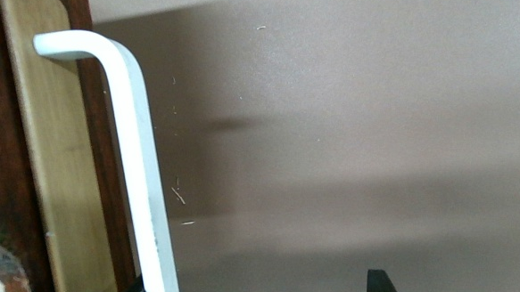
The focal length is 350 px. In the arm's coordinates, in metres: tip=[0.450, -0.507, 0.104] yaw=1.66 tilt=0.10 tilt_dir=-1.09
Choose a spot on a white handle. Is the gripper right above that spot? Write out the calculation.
White handle: pixel (66, 44)
Where the gripper would land: (288, 206)
Error right in the picture ~ -0.066 m
Error up in the picture ~ 0.105 m
Picture right, in the arm's axes = (cos(yaw), sin(yaw)) = (cos(1.66), sin(1.66)) = (-0.089, 0.996)
Picture up, in the arm's axes = (-sin(yaw), cos(yaw)) = (-0.996, -0.089)
Move = error right * picture right + error up * picture up = -0.066 * (-0.089, 0.996) + 0.105 * (-0.996, -0.089) = (-0.099, -0.075) m
New position = tip + move = (0.450, -0.507) + (-0.099, -0.075) = (0.351, -0.582) m
Distance to move = sqrt((-0.099)**2 + (-0.075)**2) = 0.124 m
Lined up (within 0.02 m)? 0.124 >= 0.02, so no
